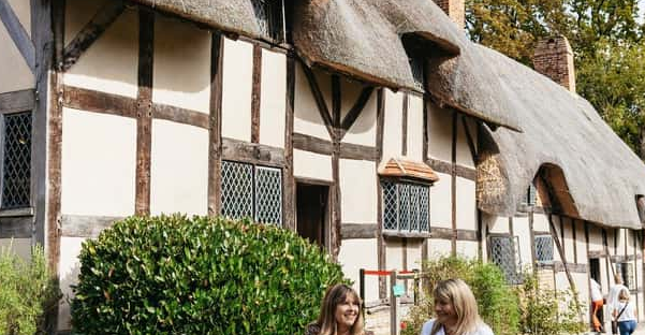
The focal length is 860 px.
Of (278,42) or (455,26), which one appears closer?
(278,42)

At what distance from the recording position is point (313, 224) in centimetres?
1036

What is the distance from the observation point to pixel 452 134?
12949 millimetres

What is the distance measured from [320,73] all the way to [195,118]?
7.42 feet

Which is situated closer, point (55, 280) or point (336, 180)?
point (55, 280)

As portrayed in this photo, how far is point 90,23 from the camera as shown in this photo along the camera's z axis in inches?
283

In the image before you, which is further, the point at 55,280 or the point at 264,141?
the point at 264,141

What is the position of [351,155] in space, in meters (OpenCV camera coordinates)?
(0.35, -0.15, 10.36)

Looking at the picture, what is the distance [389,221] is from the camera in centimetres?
1093

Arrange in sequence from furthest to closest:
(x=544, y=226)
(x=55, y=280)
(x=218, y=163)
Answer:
(x=544, y=226) → (x=218, y=163) → (x=55, y=280)

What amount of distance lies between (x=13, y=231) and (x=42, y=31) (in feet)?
5.29

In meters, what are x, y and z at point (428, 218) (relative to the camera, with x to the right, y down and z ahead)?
(1.48, 0.71, 11.92)

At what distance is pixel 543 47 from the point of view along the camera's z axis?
2531cm

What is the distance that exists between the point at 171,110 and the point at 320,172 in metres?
2.45

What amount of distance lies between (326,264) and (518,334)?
6.71m

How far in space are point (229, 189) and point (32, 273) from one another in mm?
2310

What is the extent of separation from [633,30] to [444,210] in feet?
69.1

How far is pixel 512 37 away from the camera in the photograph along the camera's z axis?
2936cm

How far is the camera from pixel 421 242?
11729mm

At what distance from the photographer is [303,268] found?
622 centimetres

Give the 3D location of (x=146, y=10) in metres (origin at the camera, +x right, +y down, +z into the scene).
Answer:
(-1.52, -1.36, 7.48)

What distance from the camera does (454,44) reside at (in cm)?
1176

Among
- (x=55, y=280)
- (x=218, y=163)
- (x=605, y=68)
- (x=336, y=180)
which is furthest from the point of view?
(x=605, y=68)
